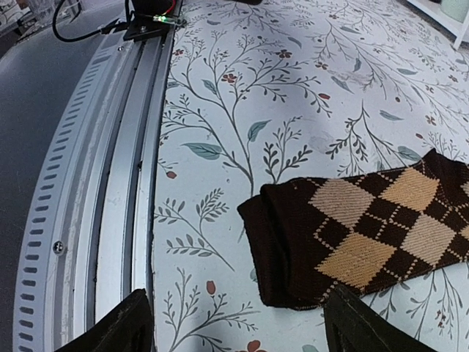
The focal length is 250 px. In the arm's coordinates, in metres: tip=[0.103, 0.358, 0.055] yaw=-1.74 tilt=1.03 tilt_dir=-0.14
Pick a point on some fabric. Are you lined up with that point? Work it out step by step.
Fabric: at (368, 232)
Where the gripper would land if it went straight down: (244, 307)
Offset right in the picture ≈ 0.080 m
Offset up in the picture ≈ 0.036 m
Picture right, in the arm's axes = (cos(yaw), sin(yaw)) = (cos(-1.74), sin(-1.74)) = (-0.168, -0.986)
Picture up, in the arm's axes = (-sin(yaw), cos(yaw)) = (0.986, -0.168)
Move = offset right × picture right + offset up × picture up = 0.080 × (-0.168, -0.986) + 0.036 × (0.986, -0.168) = (0.022, -0.085) m
Target = tip + move = (0.103, 0.358) + (0.022, -0.085) = (0.125, 0.273) m
Length of the move = √(0.022² + (-0.085)²) = 0.088 m
Lined up (within 0.02 m)? 0.088 ≥ 0.02, so no
